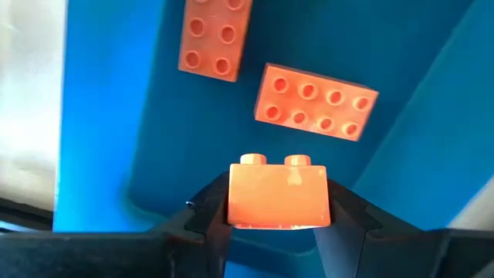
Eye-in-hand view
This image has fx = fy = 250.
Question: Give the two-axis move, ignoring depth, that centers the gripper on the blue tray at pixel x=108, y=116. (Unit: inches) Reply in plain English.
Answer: 3.5 inches to the left and 0.8 inches up in the end effector's frame.

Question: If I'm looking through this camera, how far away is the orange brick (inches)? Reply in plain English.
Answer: Maybe 3.2 inches.

